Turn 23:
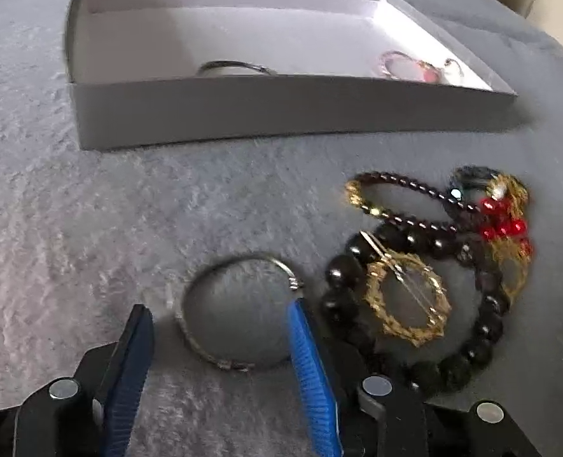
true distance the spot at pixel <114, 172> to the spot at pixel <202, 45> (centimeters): 13
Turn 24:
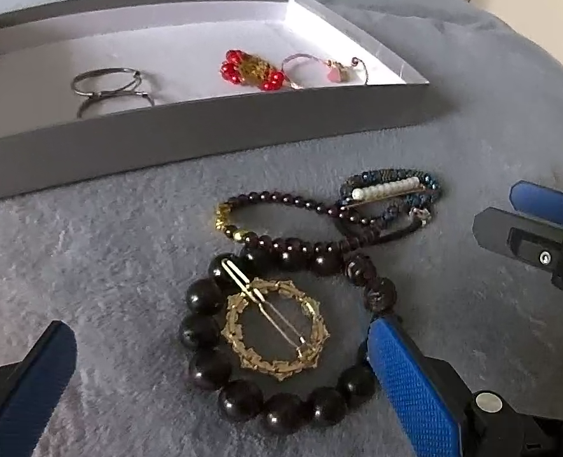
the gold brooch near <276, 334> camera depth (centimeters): 14
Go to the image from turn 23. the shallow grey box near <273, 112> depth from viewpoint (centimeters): 18
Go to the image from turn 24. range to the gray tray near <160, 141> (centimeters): 17
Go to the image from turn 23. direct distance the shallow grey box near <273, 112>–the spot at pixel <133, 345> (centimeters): 12
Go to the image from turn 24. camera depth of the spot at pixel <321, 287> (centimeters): 16
